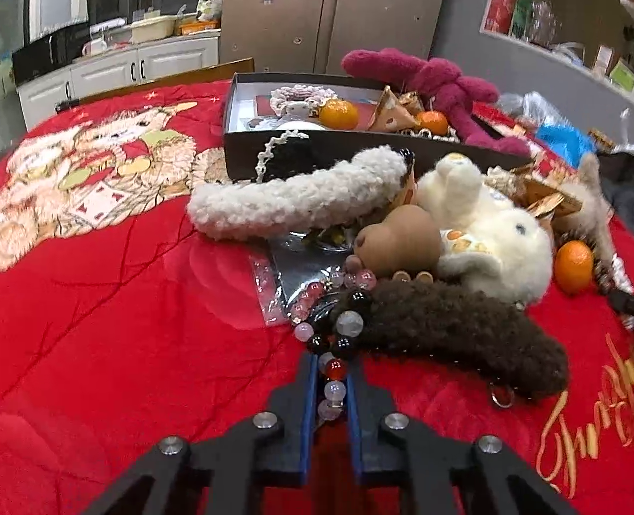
**Question:** Quick one: depth of the red printed quilt at (x=86, y=334), in meters?
**Answer:** 0.120 m from the camera.

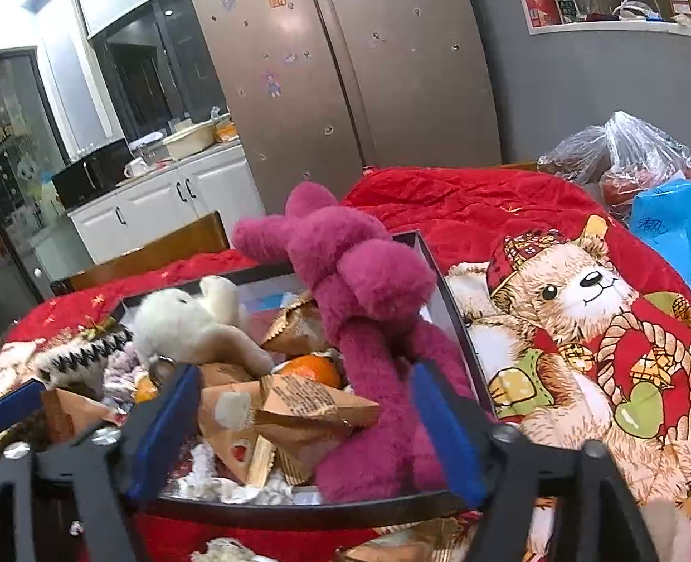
**Question:** Quick one: depth of the magenta toy at (x=361, y=301), in meters?
**Answer:** 0.162 m from the camera.

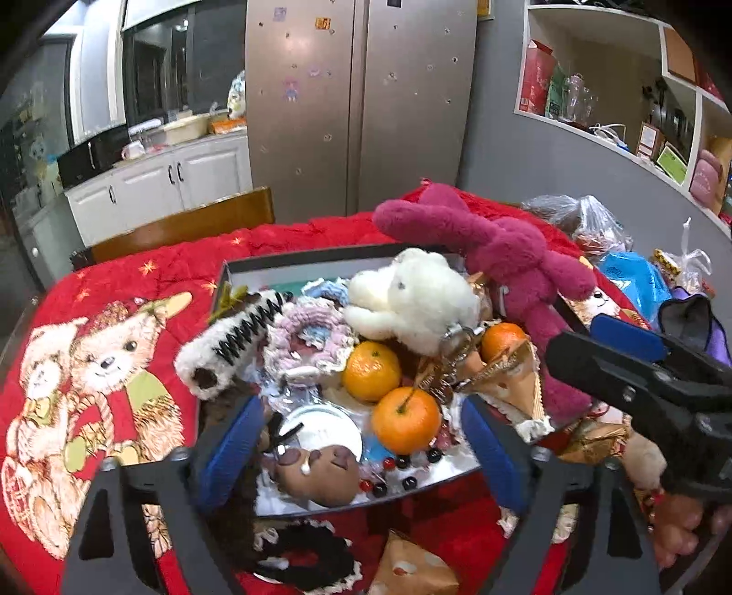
**Question:** Quick one: depth of the box at (x=238, y=267), in meters?
**Answer:** 0.244 m from the camera.

